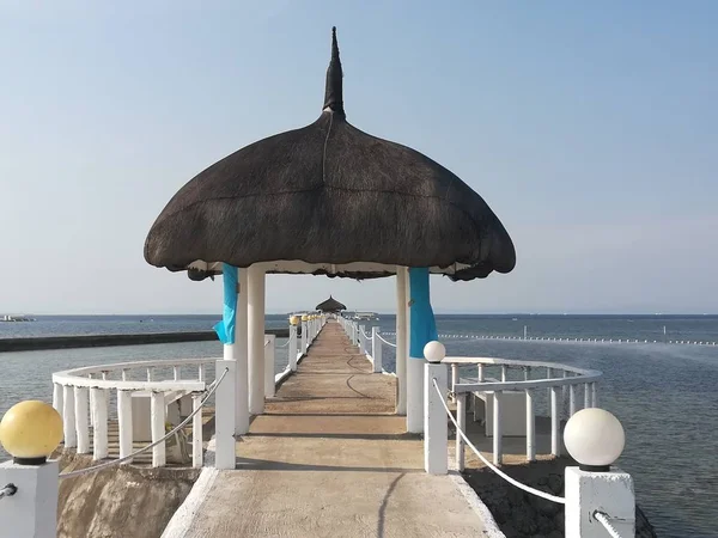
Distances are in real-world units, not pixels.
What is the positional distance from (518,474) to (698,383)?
115 feet

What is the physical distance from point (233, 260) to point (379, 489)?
309 centimetres

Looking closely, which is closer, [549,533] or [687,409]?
[549,533]

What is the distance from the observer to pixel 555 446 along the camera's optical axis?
7.78 m

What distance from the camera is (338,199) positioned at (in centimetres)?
838

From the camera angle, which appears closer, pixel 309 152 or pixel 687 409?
pixel 309 152

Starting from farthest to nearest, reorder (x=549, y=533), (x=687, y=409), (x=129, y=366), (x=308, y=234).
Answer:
(x=687, y=409) > (x=129, y=366) > (x=308, y=234) > (x=549, y=533)

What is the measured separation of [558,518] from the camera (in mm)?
6973

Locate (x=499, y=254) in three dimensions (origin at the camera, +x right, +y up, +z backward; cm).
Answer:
(177, 19, -895)

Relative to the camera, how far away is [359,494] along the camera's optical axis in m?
6.49

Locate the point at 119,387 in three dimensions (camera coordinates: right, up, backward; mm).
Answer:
(-2409, -1196, -7148)

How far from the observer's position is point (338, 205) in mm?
8320

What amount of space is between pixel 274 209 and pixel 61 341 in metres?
63.5

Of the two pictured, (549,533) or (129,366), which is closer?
(549,533)

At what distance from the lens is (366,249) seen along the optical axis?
8.14 meters

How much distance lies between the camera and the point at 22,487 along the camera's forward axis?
3.56 meters

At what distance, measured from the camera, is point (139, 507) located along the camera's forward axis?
6785 millimetres

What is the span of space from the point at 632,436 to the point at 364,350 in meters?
9.95

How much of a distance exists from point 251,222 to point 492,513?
159 inches

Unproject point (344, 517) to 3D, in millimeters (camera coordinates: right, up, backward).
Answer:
(-123, -2038, -5844)

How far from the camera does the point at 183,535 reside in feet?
17.8

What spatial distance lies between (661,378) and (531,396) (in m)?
36.3

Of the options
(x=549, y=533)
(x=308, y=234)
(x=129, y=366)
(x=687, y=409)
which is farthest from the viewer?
(x=687, y=409)
